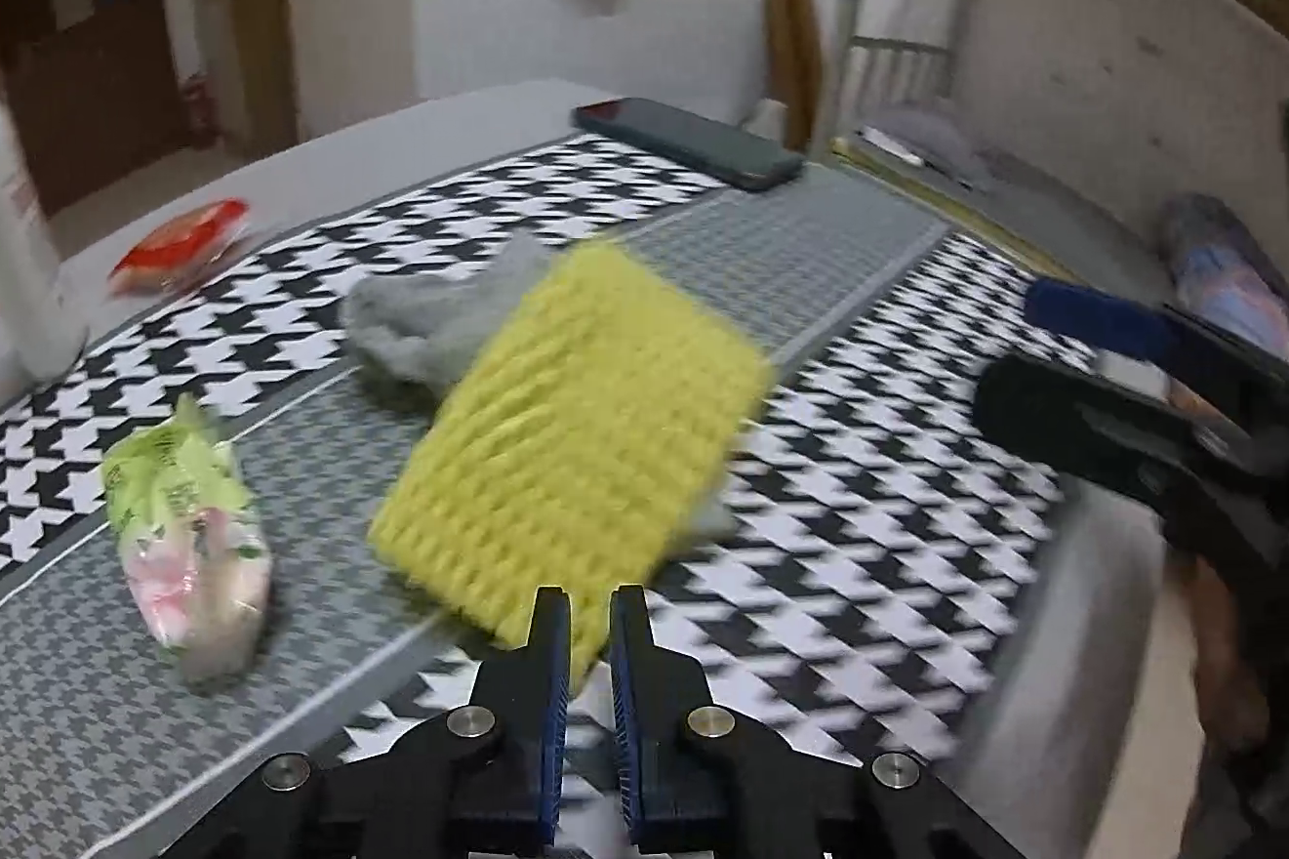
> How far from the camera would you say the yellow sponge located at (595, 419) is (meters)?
0.155m.
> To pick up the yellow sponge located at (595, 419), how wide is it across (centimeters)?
6.7cm.
